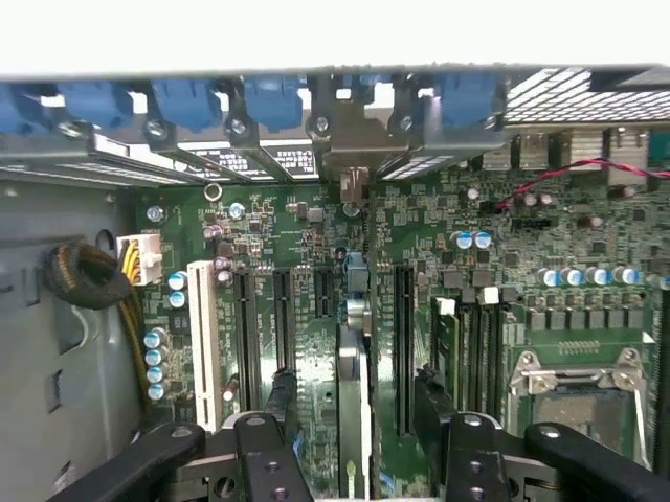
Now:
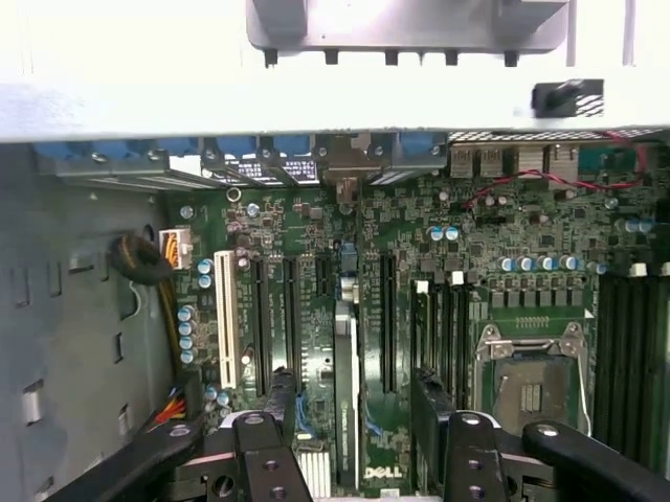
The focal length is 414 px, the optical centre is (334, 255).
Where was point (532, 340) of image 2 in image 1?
[579, 370]
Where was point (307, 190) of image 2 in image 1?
[303, 187]
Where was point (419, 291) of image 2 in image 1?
[443, 312]
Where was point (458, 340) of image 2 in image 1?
[488, 370]
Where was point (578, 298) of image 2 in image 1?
[636, 319]
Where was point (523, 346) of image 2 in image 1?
[569, 378]
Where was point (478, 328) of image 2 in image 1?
[513, 356]
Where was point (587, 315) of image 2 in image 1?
[646, 339]
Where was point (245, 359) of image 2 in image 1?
[227, 394]
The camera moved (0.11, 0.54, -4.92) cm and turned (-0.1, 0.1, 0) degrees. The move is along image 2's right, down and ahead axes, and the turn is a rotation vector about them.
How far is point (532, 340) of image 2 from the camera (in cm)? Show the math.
Same point in image 1: (579, 370)
Lens distortion: small
Corrected for the turn = (579, 370) rotated by (0.1, -0.1, 0) degrees = (578, 369)
Disparity in x = 578 − 532 = 46 px
Pixels from centre = 578 − 334 = 244 px
Depth = (focal length × move right − pixels from centre × move ahead) / disparity = (414 × 0.11 − 244 × (-4.92)) / 46 = (45.54 − (-1200.48)) / 46 = 1246.02 / 46 = 27.1 cm
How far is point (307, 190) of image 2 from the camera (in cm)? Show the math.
Same point in image 1: (303, 187)
Lens distortion: small
Corrected for the turn = (303, 187) rotated by (0.1, -0.1, 0) degrees = (302, 186)
Disparity in x = 302 − 307 = -5 px, too small to triangulate
Estimated depth ≈ 25.9 cm
